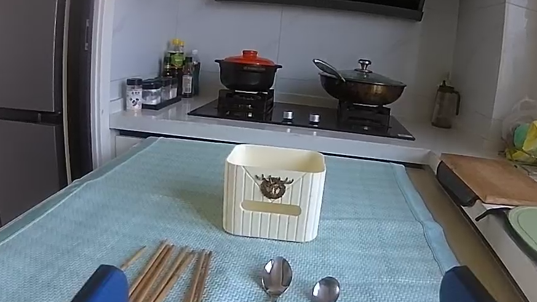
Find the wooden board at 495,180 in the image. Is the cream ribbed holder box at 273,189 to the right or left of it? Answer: left
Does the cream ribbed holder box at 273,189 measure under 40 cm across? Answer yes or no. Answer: yes
